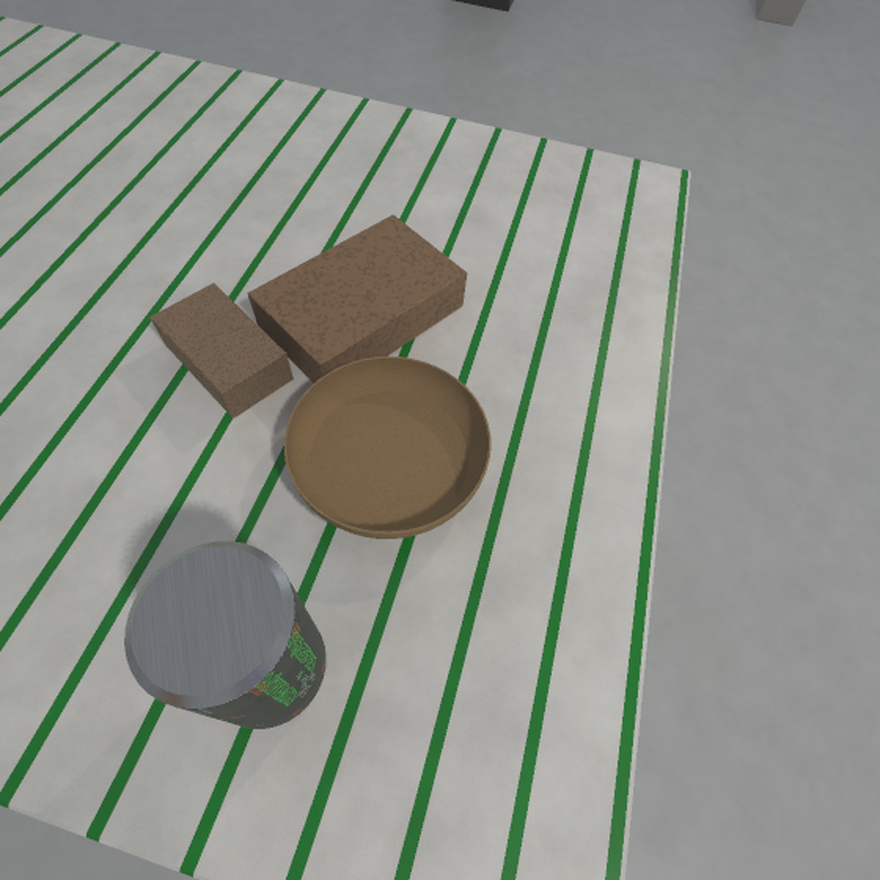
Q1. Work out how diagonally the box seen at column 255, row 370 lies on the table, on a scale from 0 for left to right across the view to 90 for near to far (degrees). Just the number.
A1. 46

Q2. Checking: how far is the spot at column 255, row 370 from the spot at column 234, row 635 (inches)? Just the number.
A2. 8.7

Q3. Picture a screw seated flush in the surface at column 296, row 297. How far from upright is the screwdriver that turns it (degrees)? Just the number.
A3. 0

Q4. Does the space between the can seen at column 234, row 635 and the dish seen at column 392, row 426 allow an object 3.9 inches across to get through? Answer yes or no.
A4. no

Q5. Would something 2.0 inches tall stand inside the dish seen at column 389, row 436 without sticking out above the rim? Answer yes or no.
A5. no

